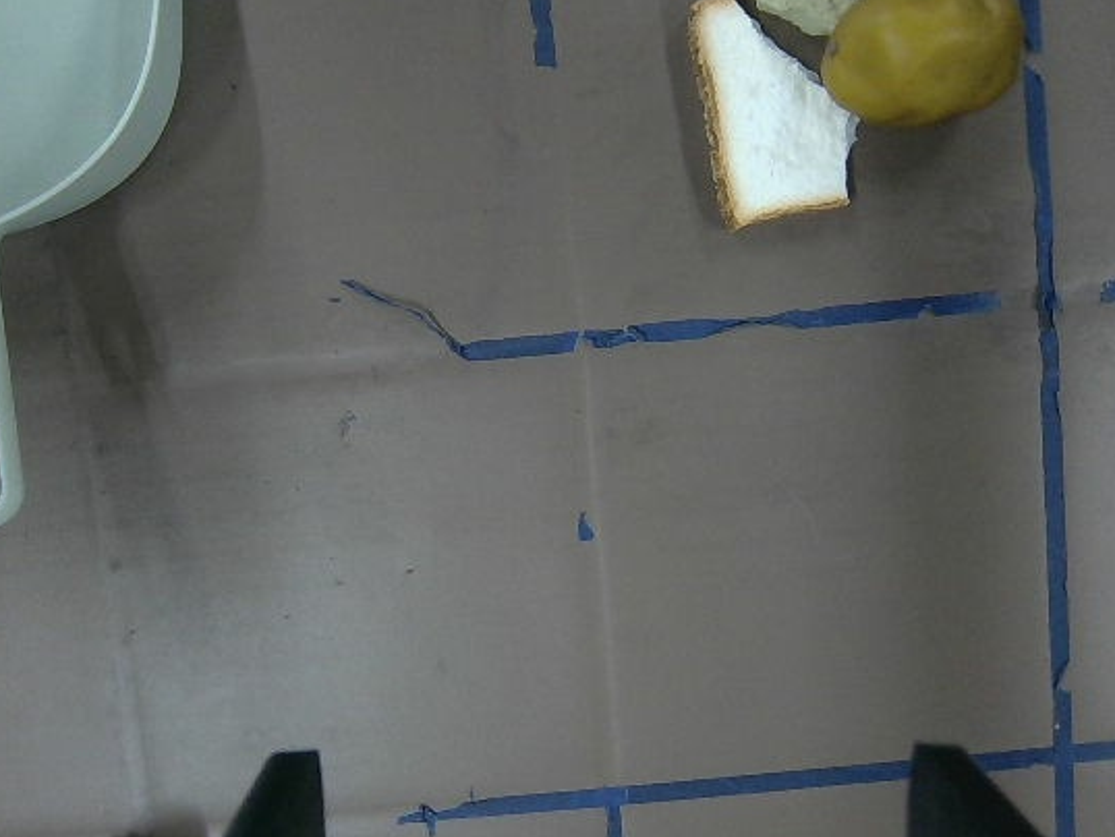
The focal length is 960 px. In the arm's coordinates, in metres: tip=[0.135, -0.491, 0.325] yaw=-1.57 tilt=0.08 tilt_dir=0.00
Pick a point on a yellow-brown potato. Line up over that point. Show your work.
Yellow-brown potato: pixel (925, 44)
Going straight down, the gripper lands at: (568, 519)
Gap right in the picture ≈ 0.157 m
Gap up in the picture ≈ 0.210 m
Picture right, in the arm's axes = (cos(yaw), sin(yaw)) = (cos(-1.57), sin(-1.57)) = (0.001, -1.000)
Picture up, in the arm's axes = (-sin(yaw), cos(yaw)) = (1.000, 0.001)
Move = gap right × picture right + gap up × picture up = 0.157 × (0.001, -1.000) + 0.210 × (1.000, 0.001) = (0.210, -0.157) m
Target = tip + move = (0.135, -0.491) + (0.210, -0.157) = (0.345, -0.648) m
Length of the move = √(0.210² + (-0.157)²) = 0.262 m
Lined up before the move (within 0.02 m)? 0.262 ≥ 0.02, so no
